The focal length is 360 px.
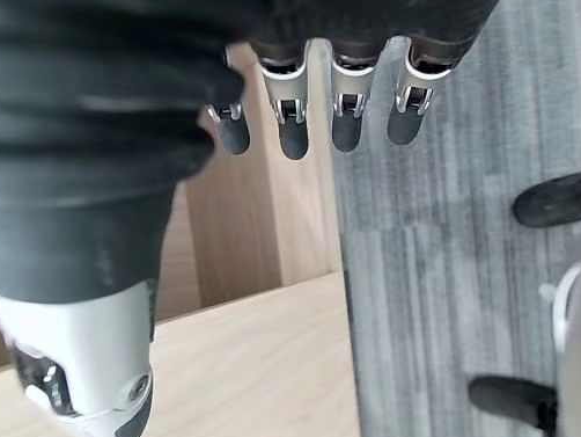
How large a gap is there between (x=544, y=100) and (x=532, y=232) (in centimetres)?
18.9

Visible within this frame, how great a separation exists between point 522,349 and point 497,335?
37 millimetres

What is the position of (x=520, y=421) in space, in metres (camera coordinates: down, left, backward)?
(0.309, -0.350, -0.560)

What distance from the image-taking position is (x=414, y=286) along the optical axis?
644mm

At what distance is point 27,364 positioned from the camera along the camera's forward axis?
58 millimetres

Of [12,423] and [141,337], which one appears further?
[12,423]

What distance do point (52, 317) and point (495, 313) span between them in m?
0.65

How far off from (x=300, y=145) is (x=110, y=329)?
0.425ft

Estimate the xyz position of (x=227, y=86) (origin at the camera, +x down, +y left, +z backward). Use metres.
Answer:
(-0.022, 0.010, -0.061)

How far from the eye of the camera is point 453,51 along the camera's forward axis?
0.11 metres

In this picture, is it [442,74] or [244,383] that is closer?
[442,74]

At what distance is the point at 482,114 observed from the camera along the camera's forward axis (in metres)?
0.58

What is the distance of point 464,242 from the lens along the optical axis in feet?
1.97

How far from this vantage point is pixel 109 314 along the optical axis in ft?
0.19

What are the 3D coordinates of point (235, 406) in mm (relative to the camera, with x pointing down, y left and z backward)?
(214, 63, -411)

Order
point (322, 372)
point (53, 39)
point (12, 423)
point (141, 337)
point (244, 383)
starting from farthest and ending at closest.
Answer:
point (322, 372), point (244, 383), point (12, 423), point (141, 337), point (53, 39)

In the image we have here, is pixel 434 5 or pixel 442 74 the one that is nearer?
pixel 434 5

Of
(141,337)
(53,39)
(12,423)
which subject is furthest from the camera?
(12,423)

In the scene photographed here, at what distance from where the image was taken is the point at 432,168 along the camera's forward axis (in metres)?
0.62

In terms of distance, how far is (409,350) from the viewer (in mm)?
653

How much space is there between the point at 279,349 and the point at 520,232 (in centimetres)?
39.7

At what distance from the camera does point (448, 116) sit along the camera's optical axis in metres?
0.60

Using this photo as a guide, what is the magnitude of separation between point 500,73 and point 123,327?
65.2 cm
